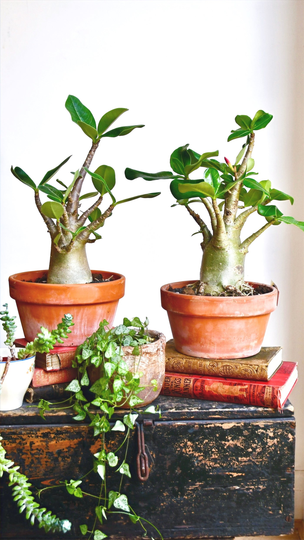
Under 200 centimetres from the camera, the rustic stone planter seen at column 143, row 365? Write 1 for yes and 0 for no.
1

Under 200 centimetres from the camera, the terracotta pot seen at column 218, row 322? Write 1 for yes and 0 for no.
1

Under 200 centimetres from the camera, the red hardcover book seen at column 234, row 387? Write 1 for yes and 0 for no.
1

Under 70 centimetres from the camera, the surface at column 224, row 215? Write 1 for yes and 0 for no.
0

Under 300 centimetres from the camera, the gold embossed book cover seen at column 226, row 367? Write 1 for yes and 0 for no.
1

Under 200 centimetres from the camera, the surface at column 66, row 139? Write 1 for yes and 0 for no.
1

